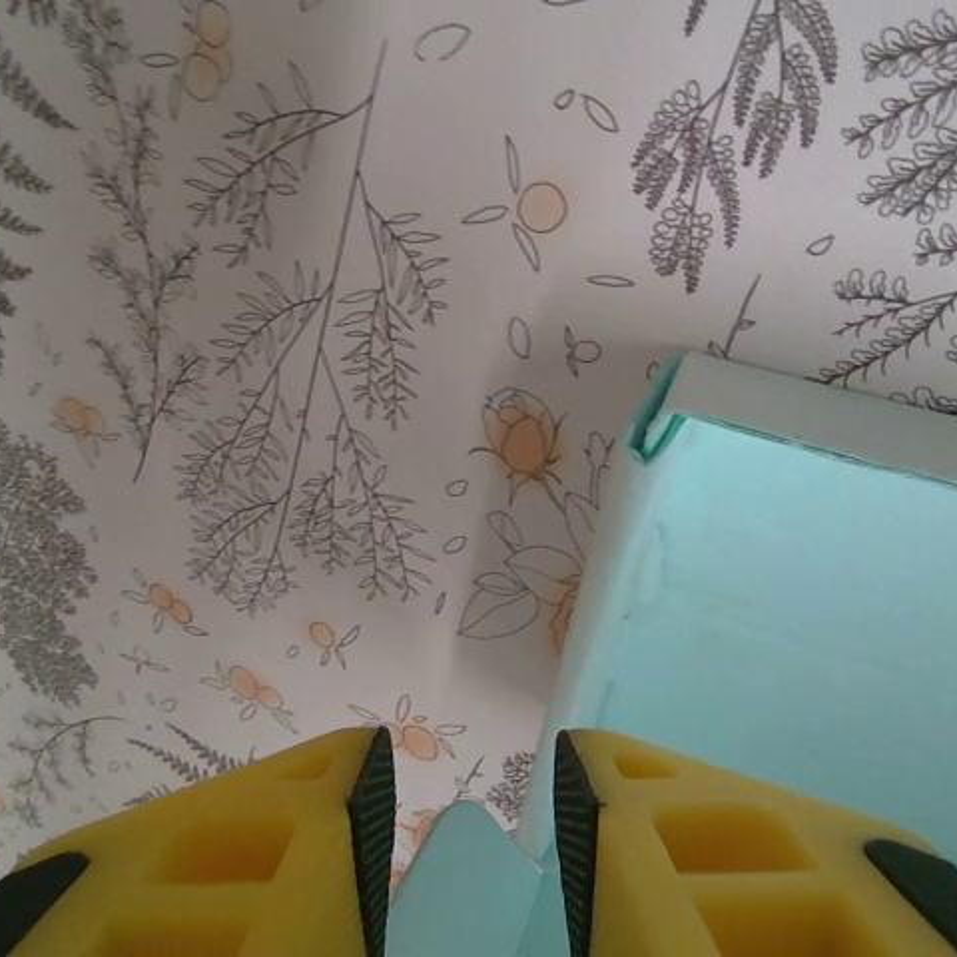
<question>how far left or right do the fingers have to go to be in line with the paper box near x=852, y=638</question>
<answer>Approximately 0.078 meters right.</answer>
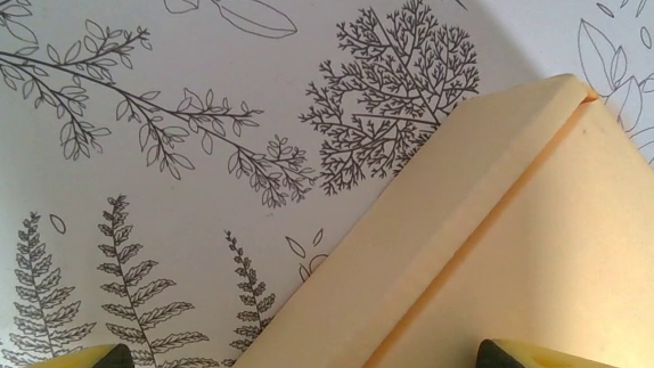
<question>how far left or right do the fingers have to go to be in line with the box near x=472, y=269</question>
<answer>Approximately 0.035 meters right.</answer>
